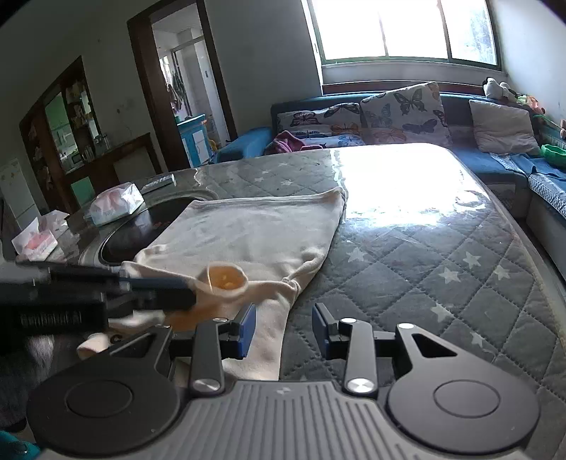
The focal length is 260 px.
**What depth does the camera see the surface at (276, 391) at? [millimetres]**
56

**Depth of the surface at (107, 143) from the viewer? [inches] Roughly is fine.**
85

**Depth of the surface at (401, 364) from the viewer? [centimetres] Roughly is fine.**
7

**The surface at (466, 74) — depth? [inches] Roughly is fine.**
69

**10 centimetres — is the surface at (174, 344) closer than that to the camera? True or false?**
True

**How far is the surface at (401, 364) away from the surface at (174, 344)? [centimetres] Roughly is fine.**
8

